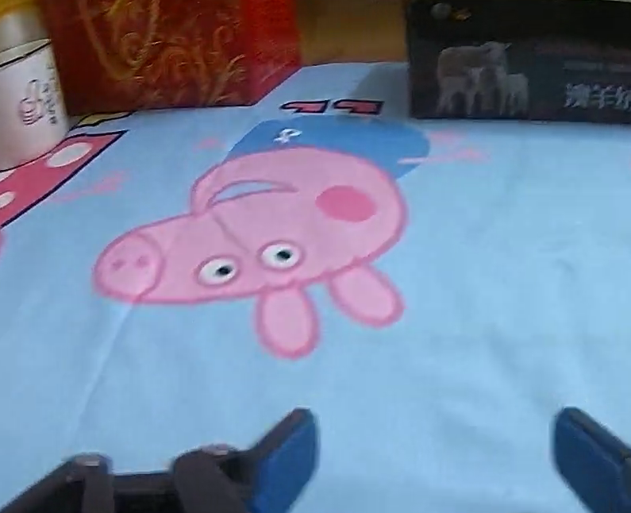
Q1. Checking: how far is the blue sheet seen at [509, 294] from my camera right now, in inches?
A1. 9.0

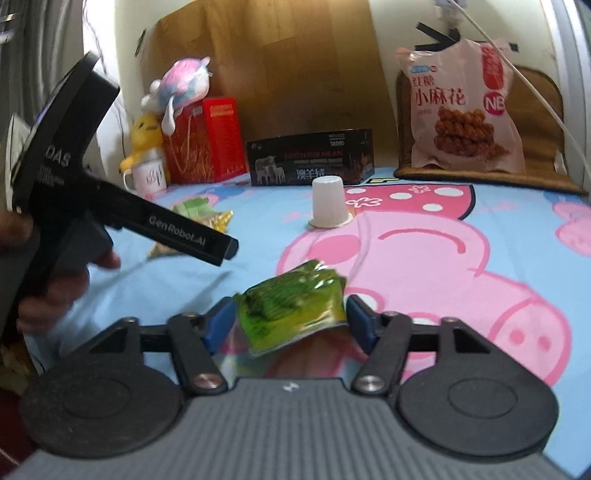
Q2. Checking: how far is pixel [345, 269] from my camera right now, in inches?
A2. 7.9

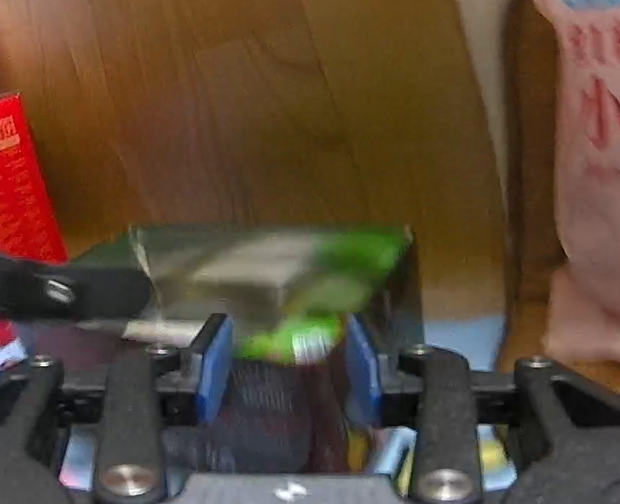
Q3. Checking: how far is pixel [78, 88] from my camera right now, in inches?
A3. 15.7

